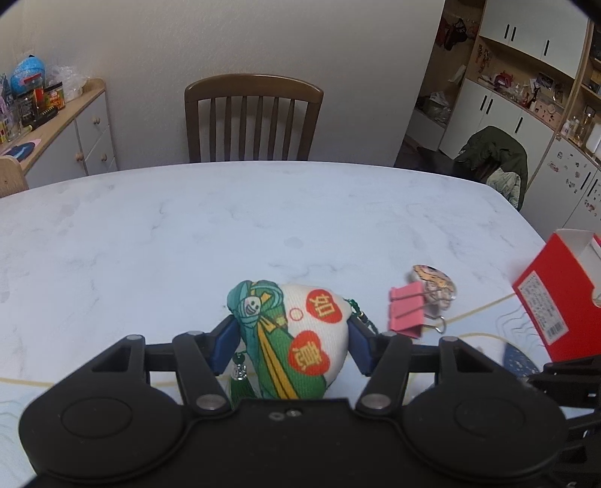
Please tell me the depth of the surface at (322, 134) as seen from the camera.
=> approx. 109.4 cm
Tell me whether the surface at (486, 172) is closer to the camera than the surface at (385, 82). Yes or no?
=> no
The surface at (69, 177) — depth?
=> approx. 48.2 cm
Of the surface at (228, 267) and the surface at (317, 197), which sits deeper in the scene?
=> the surface at (317, 197)
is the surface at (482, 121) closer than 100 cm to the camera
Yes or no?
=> no
